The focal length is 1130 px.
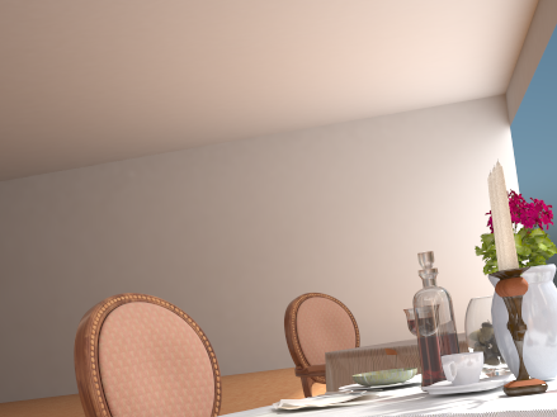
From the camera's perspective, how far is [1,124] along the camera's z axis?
15.3 metres

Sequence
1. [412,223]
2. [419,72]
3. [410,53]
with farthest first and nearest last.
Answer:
1. [412,223]
2. [419,72]
3. [410,53]

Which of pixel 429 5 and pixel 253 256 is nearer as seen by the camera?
pixel 429 5

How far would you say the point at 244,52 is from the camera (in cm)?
1346

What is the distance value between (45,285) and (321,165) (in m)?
5.34

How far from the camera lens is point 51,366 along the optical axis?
19749 mm

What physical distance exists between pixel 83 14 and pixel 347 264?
9.28 m

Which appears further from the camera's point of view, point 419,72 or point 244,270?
point 244,270

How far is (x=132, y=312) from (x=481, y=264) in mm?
16893

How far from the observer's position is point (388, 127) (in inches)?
760

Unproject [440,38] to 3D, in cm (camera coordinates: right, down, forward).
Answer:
(196, -207, 1438)

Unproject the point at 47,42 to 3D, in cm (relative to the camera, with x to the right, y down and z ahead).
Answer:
(-239, -173, 1166)

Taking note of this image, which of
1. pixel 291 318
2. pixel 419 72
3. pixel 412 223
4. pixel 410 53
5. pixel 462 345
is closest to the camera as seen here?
pixel 462 345

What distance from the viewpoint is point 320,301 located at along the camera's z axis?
5078 mm

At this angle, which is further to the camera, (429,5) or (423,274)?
(429,5)

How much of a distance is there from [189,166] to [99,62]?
22.8 ft

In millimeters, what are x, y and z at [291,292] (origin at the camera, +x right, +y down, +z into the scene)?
(212, 1430, 19290)

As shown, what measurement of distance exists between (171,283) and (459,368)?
59.1 ft

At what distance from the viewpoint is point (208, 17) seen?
11722 mm

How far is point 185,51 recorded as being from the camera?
1296cm

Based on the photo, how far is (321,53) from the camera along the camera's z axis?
14.2m

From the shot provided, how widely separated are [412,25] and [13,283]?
9660 mm

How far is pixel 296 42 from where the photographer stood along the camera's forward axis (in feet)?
43.9
